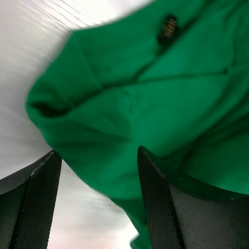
What distance is the green cloth at x=138, y=93 from the robot's fingertips?

Around 51 mm

